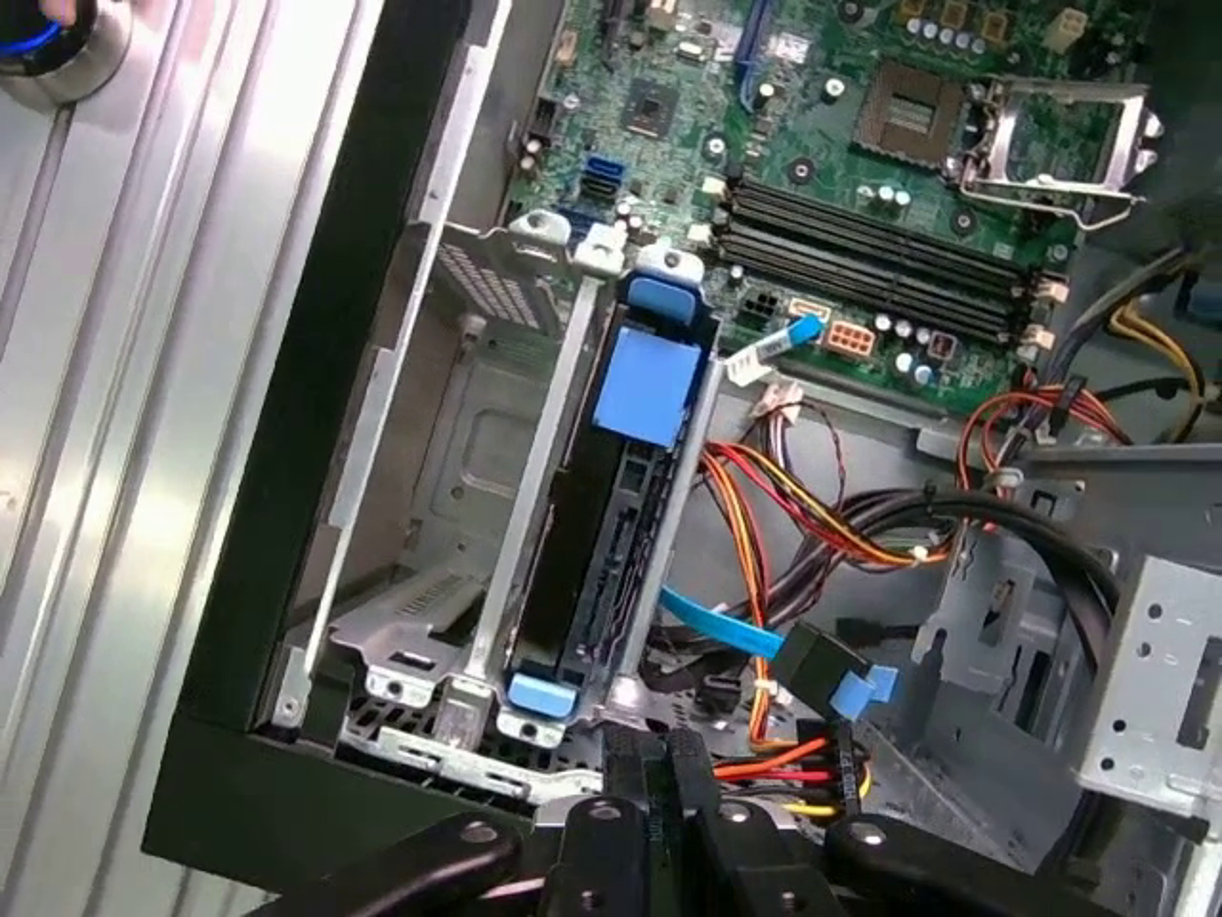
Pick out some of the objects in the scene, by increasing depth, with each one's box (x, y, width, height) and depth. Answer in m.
1. multicolored wire bundle: [714, 737, 159, 83], 0.174 m
2. metal drive bracket: [342, 728, 261, 76], 0.185 m
3. metal drive bracket: [269, 646, 42, 84], 0.186 m
4. metal drive bracket: [1077, 558, 145, 265], 0.191 m
5. metal drive bracket: [632, 241, 73, 46], 0.192 m
6. metal drive bracket: [496, 707, 71, 42], 0.196 m
7. metal drive bracket: [433, 676, 63, 75], 0.197 m
8. black memory slot: [514, 308, 112, 370], 0.199 m
9. metal drive bracket: [330, 565, 155, 144], 0.220 m
10. metal drive bracket: [437, 210, 134, 126], 0.236 m
11. metal drive bracket: [913, 527, 122, 168], 0.296 m
12. multicolored wire bundle: [957, 386, 173, 103], 0.299 m
13. multicolored wire bundle: [1109, 300, 98, 143], 0.304 m
14. metal drive bracket: [953, 78, 210, 153], 0.333 m
15. black memory slot: [718, 180, 313, 162], 0.334 m
16. green motherboard: [508, 0, 636, 415], 0.334 m
17. cpu socket: [855, 61, 109, 109], 0.336 m

